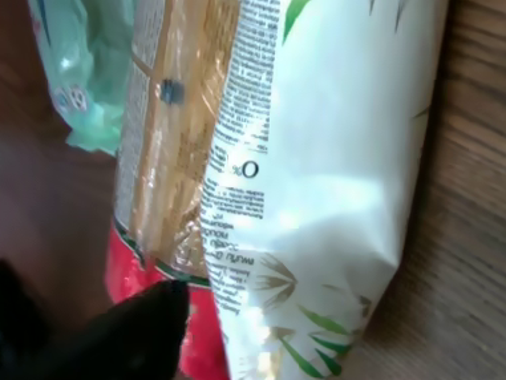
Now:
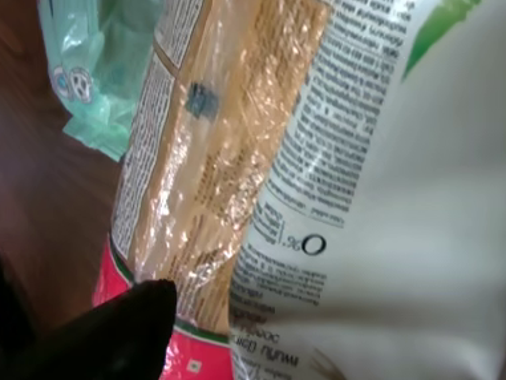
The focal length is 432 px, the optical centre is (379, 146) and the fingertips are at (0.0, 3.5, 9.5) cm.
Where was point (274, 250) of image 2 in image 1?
[224, 178]
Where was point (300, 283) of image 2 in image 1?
[247, 202]
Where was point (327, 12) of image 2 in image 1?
[239, 8]
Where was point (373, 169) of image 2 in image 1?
[278, 106]
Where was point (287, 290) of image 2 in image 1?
[239, 209]
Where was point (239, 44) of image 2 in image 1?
[194, 44]
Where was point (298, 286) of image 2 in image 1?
[246, 204]
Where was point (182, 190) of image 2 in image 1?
[165, 164]
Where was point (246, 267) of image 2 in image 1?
[208, 196]
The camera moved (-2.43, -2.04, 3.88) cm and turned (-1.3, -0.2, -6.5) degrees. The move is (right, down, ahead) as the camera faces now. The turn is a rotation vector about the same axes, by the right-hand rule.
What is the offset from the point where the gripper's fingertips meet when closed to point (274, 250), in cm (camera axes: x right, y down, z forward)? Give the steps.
Match in image 1: (224, 178)
Lens distortion: small
Corrected for the turn = (224, 178) rotated by (1.3, 0.2, 6.5) degrees = (224, 151)
Parallax in y = 151 - 250 = -99 px
Pixels from centre = 151 - 146 = 5 px
Depth = (focal length * move down - pixels from centre * move ahead) / parallax = (432 * (-2.04) - 5 * 3.88) / (-99) = (-881.28 - 19.4) / (-99) = -900.68 / (-99) = 9.1 cm
Right of the camera = (x - centre x) * depth / focal length = (274 - 379) * 9.1 / 432 = -2.2 cm
Down from the camera = (y - centre y) * depth / focal length = (250 - 146) * 9.1 / 432 = 2.2 cm
From the fingertips = (right, down, depth) - fingertips = (-2.2, 2.2, 9.1) - (0.0, 3.5, 9.5) = (-2.2, -1.3, -0.4) cm
Between the fingers? maybe
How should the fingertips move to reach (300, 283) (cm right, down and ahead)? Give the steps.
Match in image 1: (247, 202)
Lens distortion: small
Corrected for the turn = (247, 202) rotated by (1.3, 0.2, 6.5) degrees = (244, 177)
Parallax in y = 177 - 283 = -106 px
Pixels from centre = 177 - 146 = 31 px
Depth = (focal length * move down - pixels from centre * move ahead) / parallax = (432 * (-2.04) - 31 * 3.88) / (-106) = (-881.28 - 120.28) / (-106) = -1001.56 / (-106) = 9.4 cm
Right of the camera = (x - centre x) * depth / focal length = (300 - 379) * 9.4 / 432 = -1.7 cm
Down from the camera = (y - centre y) * depth / focal length = (283 - 146) * 9.4 / 432 = 3.0 cm
From the fingertips = (right, down, depth) - fingertips = (-1.7, 3.0, 9.4) - (0.0, 3.5, 9.5) = (-1.7, -0.5, -0.1) cm
Between the fingers? yes
